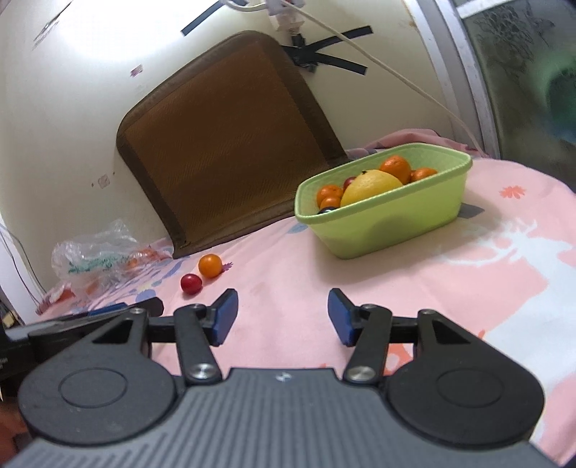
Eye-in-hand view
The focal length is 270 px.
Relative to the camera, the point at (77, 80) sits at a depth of 16 inches.
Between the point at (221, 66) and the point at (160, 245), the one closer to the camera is the point at (221, 66).
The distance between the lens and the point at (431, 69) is 16 inches.
